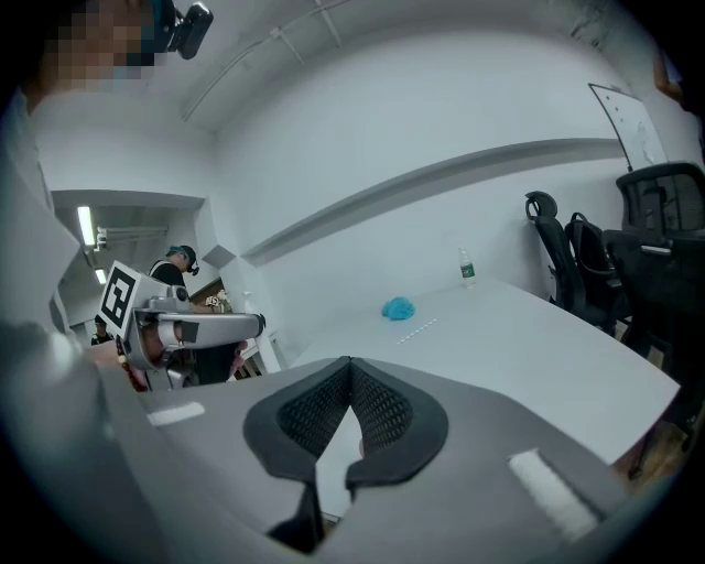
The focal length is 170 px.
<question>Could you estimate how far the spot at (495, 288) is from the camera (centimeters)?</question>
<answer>64.9 cm.</answer>
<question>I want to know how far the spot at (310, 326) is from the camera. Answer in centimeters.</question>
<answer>140.1 cm.</answer>
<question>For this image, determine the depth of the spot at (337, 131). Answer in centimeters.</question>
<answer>92.7 cm.</answer>
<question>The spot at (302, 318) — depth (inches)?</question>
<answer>55.5 in.</answer>
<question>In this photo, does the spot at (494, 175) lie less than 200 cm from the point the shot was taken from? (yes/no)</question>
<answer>Yes.</answer>
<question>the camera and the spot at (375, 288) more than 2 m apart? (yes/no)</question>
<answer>No.</answer>
